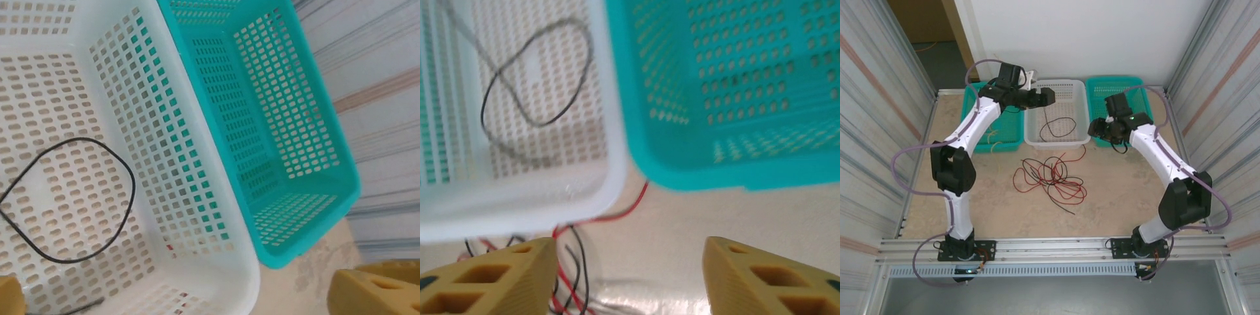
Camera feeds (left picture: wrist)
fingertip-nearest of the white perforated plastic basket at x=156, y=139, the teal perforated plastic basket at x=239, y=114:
The white perforated plastic basket.
